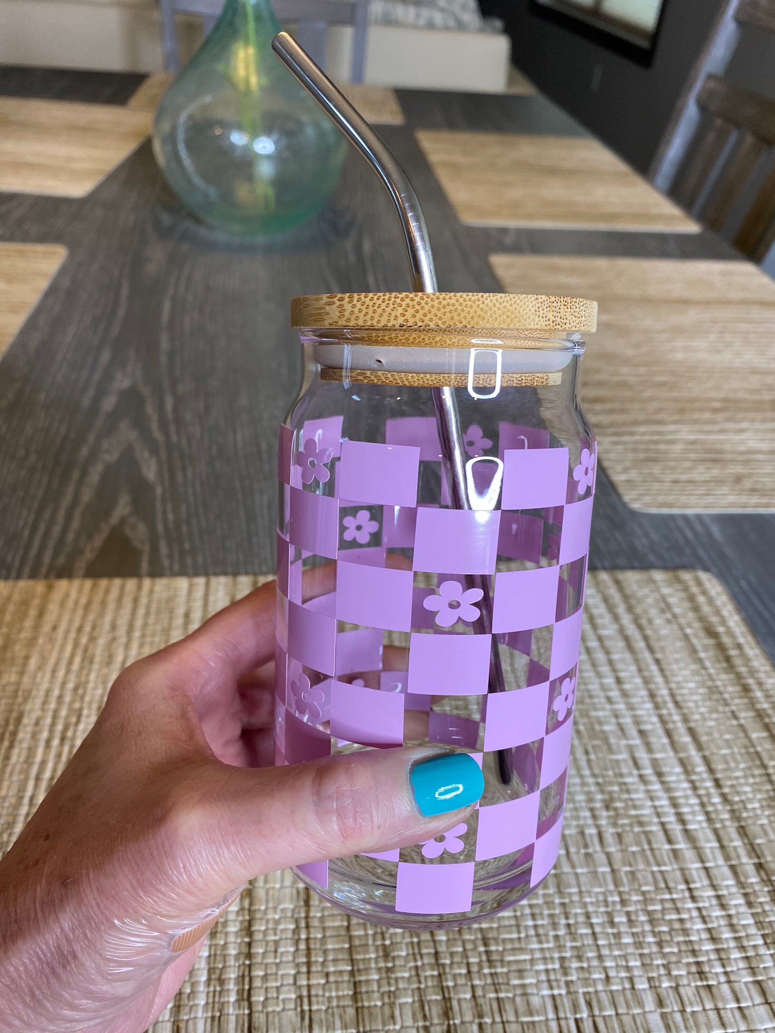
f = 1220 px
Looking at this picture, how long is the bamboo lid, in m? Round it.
Roughly 0.06m.
